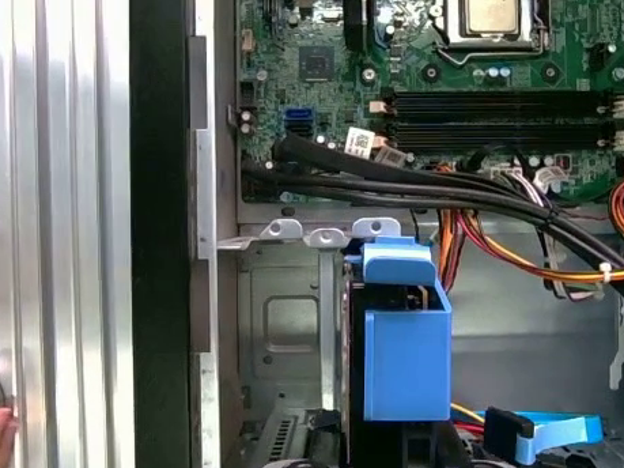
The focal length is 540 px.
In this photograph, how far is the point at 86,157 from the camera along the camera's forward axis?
0.36 metres

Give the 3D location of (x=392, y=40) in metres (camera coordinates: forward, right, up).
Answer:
(0.327, 0.050, 0.120)

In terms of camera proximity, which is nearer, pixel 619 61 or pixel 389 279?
pixel 389 279

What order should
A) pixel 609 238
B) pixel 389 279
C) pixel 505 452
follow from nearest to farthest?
pixel 389 279 → pixel 505 452 → pixel 609 238

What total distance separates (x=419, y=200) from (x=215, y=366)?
0.13 meters

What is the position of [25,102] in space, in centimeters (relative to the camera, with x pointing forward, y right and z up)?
(36.3, -18.7, 8.6)

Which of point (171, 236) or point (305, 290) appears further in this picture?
point (305, 290)

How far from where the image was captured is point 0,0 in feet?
1.19

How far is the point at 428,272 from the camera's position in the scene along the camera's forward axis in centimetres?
12.4

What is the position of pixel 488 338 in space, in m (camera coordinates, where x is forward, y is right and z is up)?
(0.343, 0.115, -0.068)

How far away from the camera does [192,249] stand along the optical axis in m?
0.18

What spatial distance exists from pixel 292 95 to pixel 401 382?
246 millimetres

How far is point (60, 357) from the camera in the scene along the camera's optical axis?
36.5 centimetres

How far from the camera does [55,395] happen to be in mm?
366

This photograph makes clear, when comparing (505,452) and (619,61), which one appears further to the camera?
(619,61)

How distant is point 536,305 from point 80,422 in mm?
308

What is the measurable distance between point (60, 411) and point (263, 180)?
211 millimetres

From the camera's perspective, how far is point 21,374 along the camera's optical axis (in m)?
0.37

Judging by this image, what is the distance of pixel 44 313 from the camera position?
1.197ft

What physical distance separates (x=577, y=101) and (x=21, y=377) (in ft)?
1.30

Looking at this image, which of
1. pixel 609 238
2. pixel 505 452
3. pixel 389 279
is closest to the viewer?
pixel 389 279

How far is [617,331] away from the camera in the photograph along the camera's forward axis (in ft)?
0.93

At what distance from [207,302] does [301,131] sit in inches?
6.60
